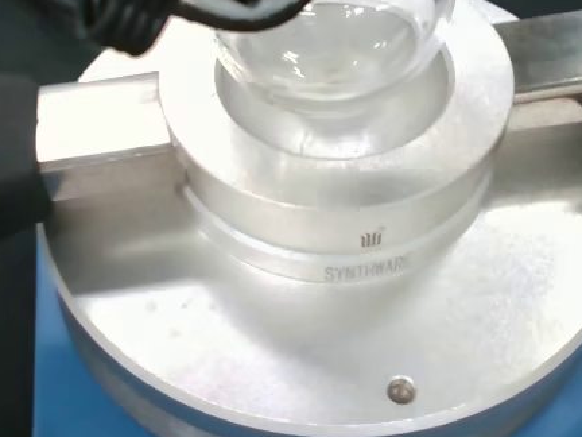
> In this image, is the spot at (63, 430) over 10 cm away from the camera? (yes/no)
Yes
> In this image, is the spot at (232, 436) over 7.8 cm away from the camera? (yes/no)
Yes
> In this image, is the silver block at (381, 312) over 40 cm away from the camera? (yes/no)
No
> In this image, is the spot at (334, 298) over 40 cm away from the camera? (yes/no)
No
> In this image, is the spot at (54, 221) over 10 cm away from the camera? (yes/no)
Yes
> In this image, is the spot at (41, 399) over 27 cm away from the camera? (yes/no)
No
